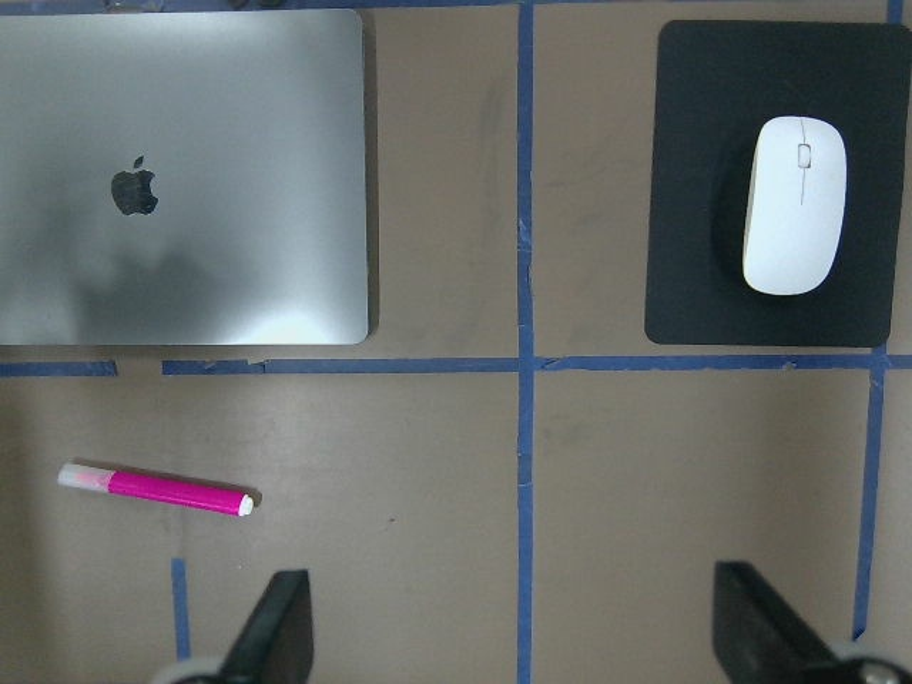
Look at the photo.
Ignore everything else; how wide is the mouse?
5.8 centimetres
